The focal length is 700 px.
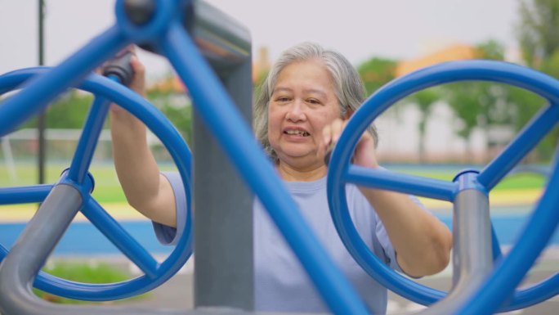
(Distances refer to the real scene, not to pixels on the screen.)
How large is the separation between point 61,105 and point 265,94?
21037mm

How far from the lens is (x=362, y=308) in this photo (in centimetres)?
47

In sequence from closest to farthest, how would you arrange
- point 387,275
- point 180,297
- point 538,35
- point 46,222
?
point 46,222 < point 387,275 < point 180,297 < point 538,35

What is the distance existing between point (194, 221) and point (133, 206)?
21.9 inches

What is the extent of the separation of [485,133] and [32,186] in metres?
23.0

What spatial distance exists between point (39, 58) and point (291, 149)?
2724 millimetres

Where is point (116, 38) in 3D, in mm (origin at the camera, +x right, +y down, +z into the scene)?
(-114, -83, 486)

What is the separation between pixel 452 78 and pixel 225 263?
294 mm

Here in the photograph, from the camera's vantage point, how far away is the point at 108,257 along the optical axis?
18.7ft

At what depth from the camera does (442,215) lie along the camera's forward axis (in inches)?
348

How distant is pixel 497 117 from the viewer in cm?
2228

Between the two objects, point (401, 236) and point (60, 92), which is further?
point (401, 236)

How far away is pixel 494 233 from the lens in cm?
78

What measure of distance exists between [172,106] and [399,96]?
73.1 ft

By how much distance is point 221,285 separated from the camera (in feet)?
1.81

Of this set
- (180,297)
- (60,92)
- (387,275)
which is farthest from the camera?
(180,297)

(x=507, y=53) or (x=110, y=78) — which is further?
(x=507, y=53)

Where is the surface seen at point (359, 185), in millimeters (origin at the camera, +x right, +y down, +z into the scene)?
(91, 32, 797)

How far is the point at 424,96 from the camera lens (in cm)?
2308

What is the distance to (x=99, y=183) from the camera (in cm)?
1460

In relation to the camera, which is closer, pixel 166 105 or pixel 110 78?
pixel 110 78

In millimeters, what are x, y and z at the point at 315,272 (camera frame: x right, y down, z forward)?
(24, 76, 461)

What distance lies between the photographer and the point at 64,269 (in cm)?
412
